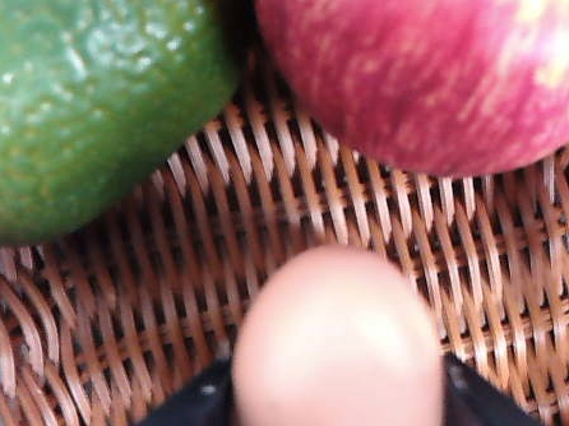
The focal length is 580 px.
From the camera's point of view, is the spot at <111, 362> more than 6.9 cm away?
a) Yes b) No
a
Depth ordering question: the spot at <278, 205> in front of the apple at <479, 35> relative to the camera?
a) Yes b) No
b
